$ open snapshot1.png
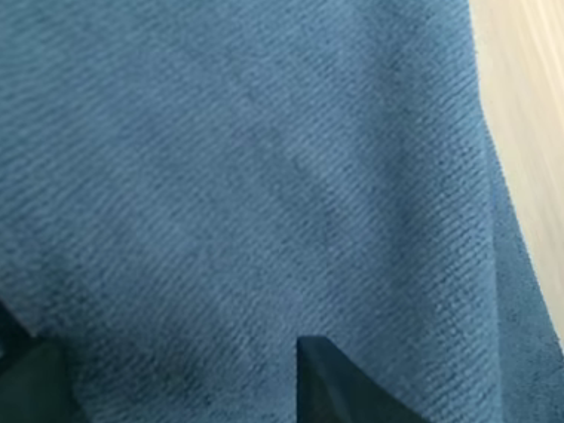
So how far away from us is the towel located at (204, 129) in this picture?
142 mm

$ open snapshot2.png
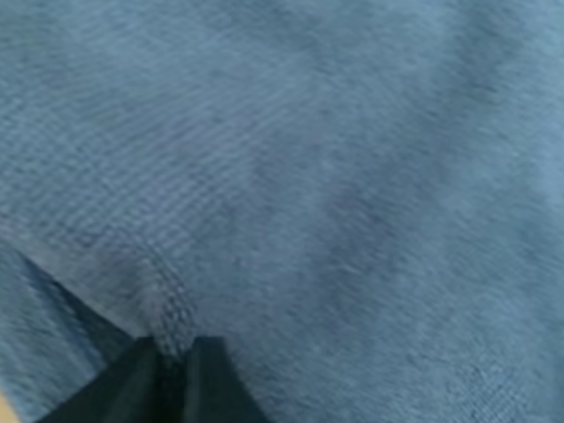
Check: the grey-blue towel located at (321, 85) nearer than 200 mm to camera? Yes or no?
yes

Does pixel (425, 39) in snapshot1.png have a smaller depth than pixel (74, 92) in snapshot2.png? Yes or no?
no

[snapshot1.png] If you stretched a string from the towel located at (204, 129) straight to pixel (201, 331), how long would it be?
49 mm

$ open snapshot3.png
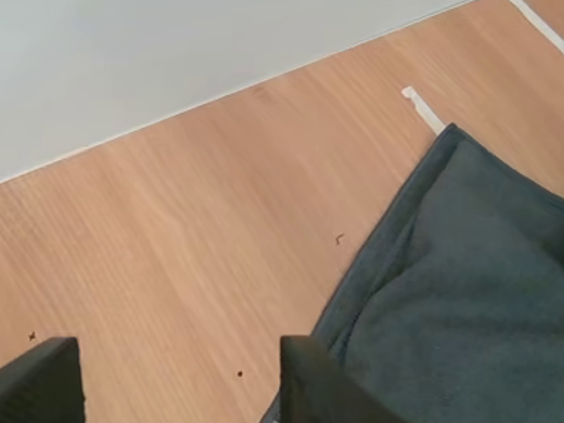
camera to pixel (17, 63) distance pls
319 mm

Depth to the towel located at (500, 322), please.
398 mm

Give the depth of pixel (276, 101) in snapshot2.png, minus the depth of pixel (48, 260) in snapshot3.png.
-240 mm

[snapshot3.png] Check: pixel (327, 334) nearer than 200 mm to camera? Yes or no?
no

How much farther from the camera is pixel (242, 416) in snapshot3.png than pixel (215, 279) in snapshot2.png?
223 mm

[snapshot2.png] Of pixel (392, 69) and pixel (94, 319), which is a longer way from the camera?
pixel (392, 69)

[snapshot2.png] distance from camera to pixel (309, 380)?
136 mm

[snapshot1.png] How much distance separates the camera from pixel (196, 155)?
140 mm

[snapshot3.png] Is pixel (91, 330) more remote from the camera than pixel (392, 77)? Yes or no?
no

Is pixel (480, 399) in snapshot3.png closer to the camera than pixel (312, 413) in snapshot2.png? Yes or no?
no

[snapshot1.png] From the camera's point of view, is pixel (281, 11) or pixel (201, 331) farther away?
pixel (281, 11)

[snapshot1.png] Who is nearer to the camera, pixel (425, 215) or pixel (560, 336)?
pixel (425, 215)

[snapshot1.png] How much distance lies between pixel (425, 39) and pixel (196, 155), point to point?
80 mm

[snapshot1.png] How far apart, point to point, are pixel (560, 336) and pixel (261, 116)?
183 mm

